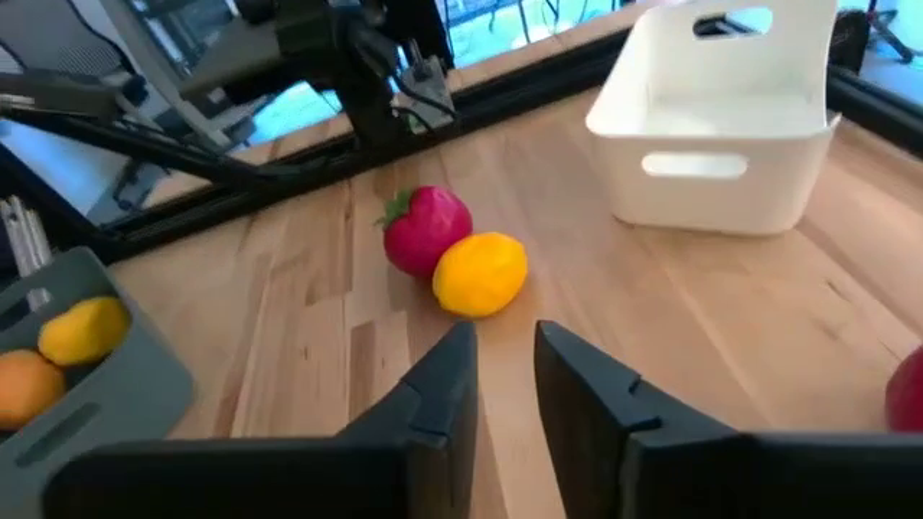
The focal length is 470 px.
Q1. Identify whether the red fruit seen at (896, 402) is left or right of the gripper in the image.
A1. Right.

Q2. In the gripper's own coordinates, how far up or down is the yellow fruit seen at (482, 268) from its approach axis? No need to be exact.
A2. Down 5 cm.

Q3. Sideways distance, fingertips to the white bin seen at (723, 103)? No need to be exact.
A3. Right 21 cm.

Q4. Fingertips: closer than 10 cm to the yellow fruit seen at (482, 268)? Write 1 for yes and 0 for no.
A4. 0

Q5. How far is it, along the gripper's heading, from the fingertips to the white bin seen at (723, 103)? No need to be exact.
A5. 33 cm.

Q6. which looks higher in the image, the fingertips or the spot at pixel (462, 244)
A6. The spot at pixel (462, 244).

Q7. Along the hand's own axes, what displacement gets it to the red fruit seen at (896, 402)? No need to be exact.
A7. Right 16 cm, down 6 cm, forward 6 cm.

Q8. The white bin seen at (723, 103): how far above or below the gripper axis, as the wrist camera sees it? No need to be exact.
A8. Up 4 cm.

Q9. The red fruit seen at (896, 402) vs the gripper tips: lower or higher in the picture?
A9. Lower.

